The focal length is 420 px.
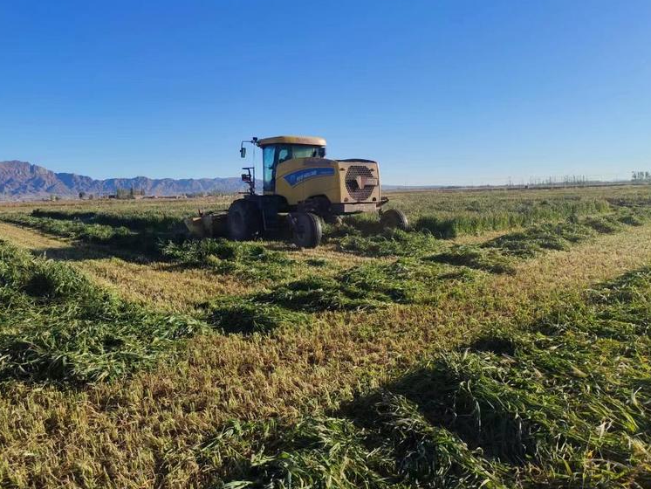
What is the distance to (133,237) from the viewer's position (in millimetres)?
14190

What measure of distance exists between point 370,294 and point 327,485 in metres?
4.72

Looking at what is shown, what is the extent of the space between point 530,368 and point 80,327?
5.00 metres

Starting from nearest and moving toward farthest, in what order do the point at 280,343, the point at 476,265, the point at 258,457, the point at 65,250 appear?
the point at 258,457 < the point at 280,343 < the point at 476,265 < the point at 65,250

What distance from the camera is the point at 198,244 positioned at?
38.4 feet

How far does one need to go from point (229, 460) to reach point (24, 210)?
168 feet

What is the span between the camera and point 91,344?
15.3 feet

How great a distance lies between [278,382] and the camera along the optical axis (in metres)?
4.21

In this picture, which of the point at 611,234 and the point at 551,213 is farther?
the point at 551,213

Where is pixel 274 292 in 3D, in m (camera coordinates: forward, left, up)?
(7.41, 0.90, -0.84)

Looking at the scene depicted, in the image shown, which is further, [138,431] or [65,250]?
[65,250]

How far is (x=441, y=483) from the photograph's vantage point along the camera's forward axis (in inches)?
106

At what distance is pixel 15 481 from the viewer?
2.84 meters

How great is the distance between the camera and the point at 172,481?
2779mm

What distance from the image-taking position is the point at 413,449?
3035 mm

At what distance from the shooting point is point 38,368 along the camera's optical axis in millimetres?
4238

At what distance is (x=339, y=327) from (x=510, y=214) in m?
16.1

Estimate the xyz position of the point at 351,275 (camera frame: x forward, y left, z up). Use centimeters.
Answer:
(824, -50, -61)

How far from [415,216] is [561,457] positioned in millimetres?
16175

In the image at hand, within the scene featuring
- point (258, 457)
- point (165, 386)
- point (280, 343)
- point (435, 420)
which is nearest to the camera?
point (258, 457)

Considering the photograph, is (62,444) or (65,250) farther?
(65,250)

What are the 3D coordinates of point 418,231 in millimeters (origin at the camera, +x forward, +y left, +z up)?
(15310, -3348, 449)

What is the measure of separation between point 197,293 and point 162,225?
12.8 m
